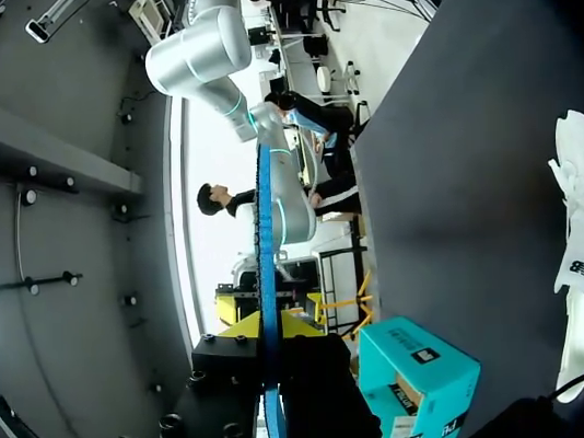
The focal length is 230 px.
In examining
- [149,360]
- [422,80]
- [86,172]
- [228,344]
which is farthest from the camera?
[149,360]

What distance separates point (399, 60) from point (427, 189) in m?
1.616

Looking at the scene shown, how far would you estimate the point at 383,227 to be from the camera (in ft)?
2.581

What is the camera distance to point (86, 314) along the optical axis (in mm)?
1605

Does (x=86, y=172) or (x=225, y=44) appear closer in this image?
(x=225, y=44)

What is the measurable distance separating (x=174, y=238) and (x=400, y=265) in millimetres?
2822

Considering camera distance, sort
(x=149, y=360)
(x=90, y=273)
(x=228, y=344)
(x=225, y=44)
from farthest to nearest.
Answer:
(x=149, y=360) > (x=90, y=273) > (x=225, y=44) > (x=228, y=344)

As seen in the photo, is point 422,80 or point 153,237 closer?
point 422,80

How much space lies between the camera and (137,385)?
1999mm

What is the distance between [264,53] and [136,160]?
2859 millimetres

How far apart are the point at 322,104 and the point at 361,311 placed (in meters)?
3.107

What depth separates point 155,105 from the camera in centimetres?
293.3

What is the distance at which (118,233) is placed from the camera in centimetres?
251.3

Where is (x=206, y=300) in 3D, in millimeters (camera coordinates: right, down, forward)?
(-1256, 1210, 3104)

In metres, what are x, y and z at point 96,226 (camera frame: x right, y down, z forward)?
(-2.366, 0.071, 2.076)

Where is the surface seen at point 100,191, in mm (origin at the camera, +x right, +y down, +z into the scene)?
(-2313, -362, 2079)

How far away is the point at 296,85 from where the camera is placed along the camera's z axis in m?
3.280

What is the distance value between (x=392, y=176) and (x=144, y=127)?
3.653m

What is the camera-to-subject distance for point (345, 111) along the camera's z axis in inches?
83.00

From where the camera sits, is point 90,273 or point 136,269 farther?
point 136,269

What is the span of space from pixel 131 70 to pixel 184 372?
203.75 inches

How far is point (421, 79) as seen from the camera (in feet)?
1.298

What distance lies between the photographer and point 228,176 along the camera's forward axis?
324.2 centimetres
